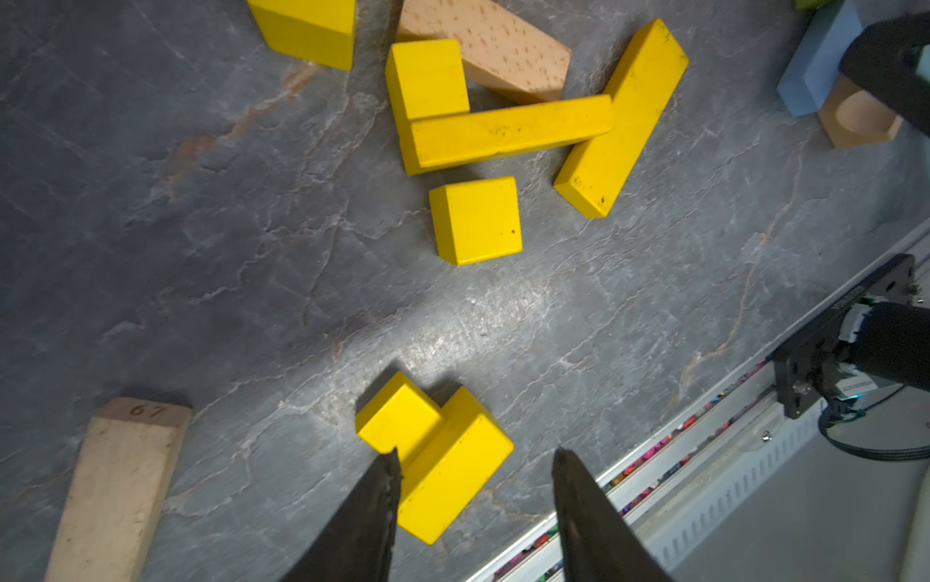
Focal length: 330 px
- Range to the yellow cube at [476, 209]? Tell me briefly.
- Somewhere near 0.132m.
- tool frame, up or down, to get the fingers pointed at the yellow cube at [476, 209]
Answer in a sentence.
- Move the gripper up.
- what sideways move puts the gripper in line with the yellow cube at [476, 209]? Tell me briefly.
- 0.003m to the right, more or less.
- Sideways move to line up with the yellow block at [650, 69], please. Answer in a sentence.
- It's 0.093m to the right.
